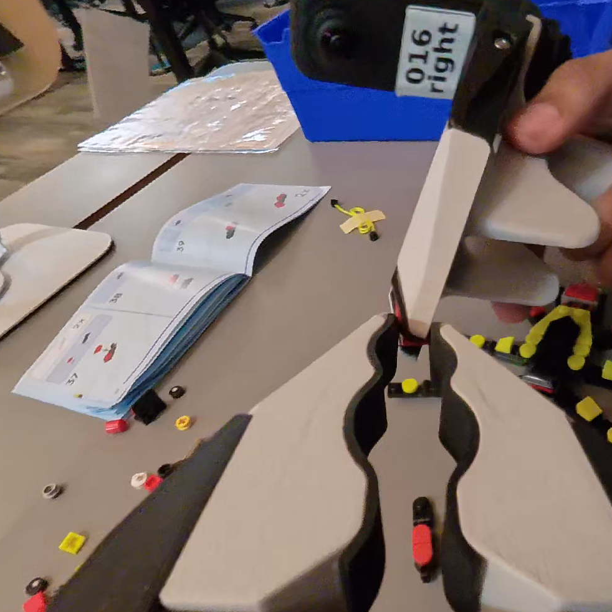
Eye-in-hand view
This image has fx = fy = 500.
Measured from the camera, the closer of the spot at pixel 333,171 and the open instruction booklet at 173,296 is the open instruction booklet at 173,296.
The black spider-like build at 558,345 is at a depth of 22.0 cm.
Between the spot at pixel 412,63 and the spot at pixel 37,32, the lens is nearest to the spot at pixel 412,63.
